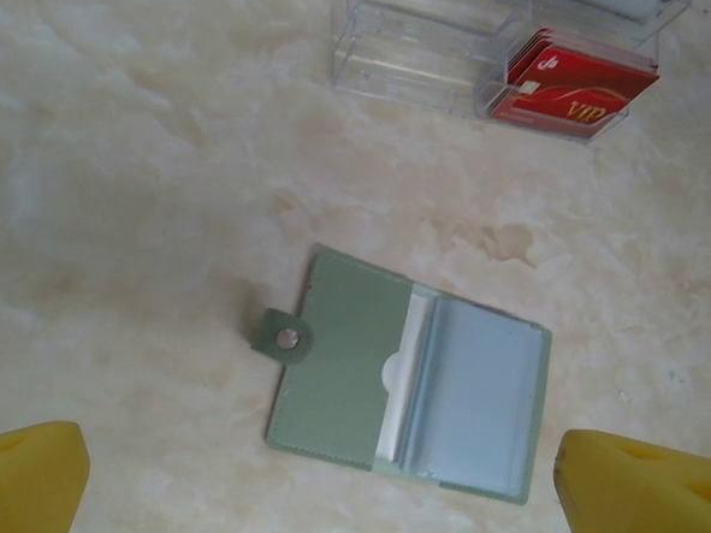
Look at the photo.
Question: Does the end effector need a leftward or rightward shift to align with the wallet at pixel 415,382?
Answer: Right, as far as I can tell.

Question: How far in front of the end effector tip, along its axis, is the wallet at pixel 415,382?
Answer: 0.137 metres more.

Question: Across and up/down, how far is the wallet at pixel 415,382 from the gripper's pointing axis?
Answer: It's 0.051 metres to the right and 0.092 metres down in the gripper's frame.

